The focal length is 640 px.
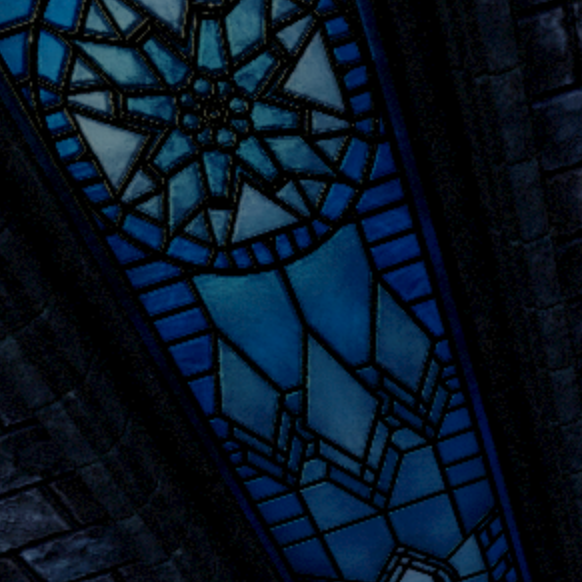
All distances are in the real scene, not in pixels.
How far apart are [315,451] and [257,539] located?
44 cm

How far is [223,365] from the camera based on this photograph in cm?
216

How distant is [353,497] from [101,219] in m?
1.23

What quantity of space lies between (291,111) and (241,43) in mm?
192

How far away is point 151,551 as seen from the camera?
196cm

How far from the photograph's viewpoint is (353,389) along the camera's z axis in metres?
2.18

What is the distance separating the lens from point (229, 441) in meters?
2.25

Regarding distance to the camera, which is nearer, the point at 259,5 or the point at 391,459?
the point at 259,5

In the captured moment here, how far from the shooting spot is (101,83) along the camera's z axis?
1.91 m

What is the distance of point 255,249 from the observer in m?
2.03

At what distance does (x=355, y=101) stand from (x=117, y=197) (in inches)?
27.9

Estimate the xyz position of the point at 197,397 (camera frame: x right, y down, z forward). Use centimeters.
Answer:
(-29, 36, 219)

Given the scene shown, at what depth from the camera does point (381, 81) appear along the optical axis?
1.88m

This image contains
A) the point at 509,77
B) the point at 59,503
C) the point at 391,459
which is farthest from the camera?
the point at 391,459

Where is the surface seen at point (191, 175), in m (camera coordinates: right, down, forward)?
(-0.25, -0.30, 1.97)

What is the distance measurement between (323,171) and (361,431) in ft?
2.88

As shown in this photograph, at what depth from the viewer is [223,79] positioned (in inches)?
74.7

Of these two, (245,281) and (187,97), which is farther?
(245,281)

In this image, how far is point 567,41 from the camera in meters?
1.60

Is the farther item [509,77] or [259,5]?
[259,5]

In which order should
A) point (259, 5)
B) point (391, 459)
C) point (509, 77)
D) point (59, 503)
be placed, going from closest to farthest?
point (509, 77), point (259, 5), point (59, 503), point (391, 459)

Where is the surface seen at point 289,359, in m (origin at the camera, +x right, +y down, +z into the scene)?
(0.00, 0.23, 2.15)

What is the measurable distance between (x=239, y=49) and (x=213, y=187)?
0.36 metres
